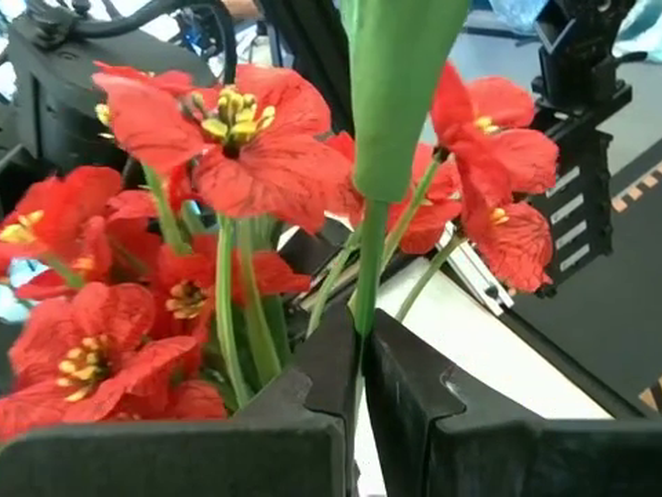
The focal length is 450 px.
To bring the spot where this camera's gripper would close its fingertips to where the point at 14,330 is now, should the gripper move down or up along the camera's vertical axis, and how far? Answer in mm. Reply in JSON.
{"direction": "down", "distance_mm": 49}

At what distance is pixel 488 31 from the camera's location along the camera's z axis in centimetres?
269.8

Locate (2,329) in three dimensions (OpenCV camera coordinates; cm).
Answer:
(-27.3, 6.7, 35.8)

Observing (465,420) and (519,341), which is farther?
(519,341)

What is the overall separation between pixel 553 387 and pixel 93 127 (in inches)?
13.20

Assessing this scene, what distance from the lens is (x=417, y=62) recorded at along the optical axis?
7.0 centimetres

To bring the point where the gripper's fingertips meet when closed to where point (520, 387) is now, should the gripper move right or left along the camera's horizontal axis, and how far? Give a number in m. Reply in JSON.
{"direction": "right", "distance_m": 0.135}

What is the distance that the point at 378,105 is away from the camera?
0.074 meters

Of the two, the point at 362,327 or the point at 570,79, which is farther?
the point at 570,79

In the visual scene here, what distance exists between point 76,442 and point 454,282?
1.378ft

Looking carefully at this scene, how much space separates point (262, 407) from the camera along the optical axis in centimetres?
6.1

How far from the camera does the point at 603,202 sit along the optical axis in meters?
0.523

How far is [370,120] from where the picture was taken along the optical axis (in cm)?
7.6

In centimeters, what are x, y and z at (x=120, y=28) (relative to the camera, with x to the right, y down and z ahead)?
(-9.7, -10.1, 20.2)

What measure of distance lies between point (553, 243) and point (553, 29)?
0.226m

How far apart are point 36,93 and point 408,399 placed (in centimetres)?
21.6

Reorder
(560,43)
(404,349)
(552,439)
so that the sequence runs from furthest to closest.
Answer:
(560,43), (404,349), (552,439)

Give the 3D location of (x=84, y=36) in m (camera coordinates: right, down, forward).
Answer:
(-0.110, -0.095, 0.196)

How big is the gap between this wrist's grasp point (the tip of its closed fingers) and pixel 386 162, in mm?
47

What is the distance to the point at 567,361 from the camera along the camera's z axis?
33.3 centimetres

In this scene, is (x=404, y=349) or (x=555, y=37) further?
(x=555, y=37)

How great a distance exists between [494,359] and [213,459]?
1.185 feet

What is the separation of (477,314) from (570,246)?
8.57 inches

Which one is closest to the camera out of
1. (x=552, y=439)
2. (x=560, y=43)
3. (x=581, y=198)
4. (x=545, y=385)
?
(x=552, y=439)

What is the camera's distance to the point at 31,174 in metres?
0.221

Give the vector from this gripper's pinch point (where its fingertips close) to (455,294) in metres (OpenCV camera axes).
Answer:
(0.109, 0.023, 0.310)

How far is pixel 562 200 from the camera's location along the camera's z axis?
1.617 ft
